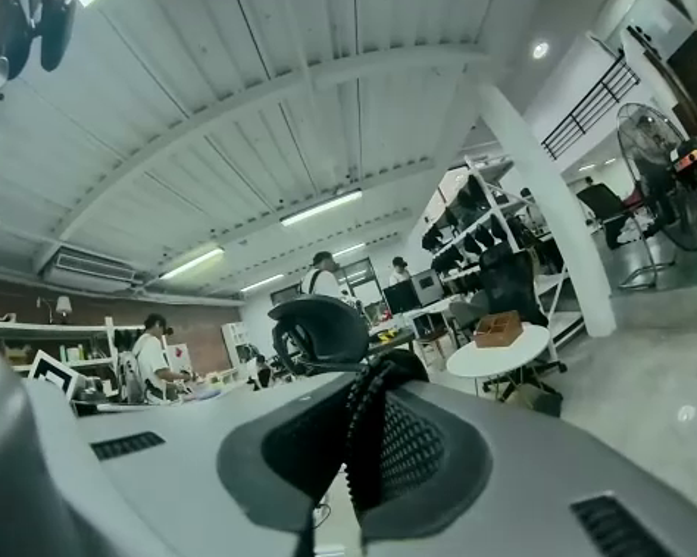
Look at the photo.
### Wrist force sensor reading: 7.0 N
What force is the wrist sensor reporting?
The wrist sensor is reporting 7.0 N.

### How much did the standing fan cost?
Can't tell from the photo.

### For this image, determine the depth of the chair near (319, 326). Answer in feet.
1.5

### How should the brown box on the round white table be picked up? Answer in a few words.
Grip opposite sides, keep it level.

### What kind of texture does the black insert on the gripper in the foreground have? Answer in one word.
Mesh

